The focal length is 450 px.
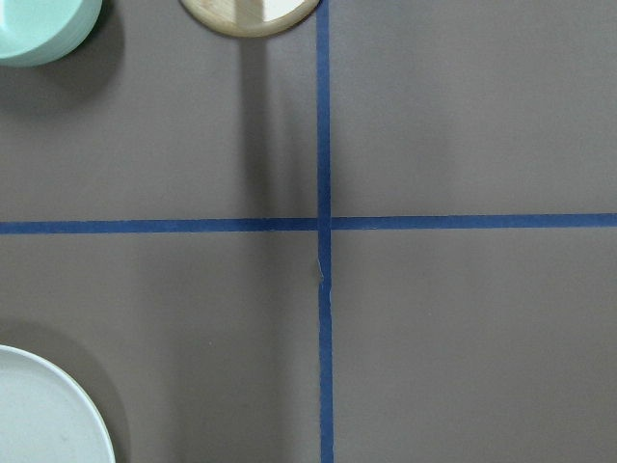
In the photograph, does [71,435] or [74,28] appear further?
[71,435]

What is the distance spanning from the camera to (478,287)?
337 millimetres

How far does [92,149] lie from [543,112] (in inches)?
13.90

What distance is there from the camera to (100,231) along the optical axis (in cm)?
35.2

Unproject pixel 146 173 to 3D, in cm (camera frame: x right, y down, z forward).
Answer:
(-12.9, -4.5, 35.2)

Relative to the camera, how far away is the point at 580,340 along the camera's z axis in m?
0.332

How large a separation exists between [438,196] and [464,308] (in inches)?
3.42

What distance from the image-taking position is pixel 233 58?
0.353 meters

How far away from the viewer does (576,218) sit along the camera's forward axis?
33.6cm

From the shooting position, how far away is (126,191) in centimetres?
35.2

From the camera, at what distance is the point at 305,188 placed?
346 millimetres

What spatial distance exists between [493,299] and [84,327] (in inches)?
12.46

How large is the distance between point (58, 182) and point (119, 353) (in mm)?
144

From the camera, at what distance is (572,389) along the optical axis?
33.1 cm

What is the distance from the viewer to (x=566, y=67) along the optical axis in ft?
1.119

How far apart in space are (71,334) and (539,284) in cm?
36.2

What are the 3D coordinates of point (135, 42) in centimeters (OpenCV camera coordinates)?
(-14.0, -15.0, 35.7)

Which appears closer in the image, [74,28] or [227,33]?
[74,28]

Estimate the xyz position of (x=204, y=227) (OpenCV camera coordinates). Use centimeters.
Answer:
(-8.2, -0.2, 34.8)

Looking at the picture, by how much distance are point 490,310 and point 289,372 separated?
6.25 inches
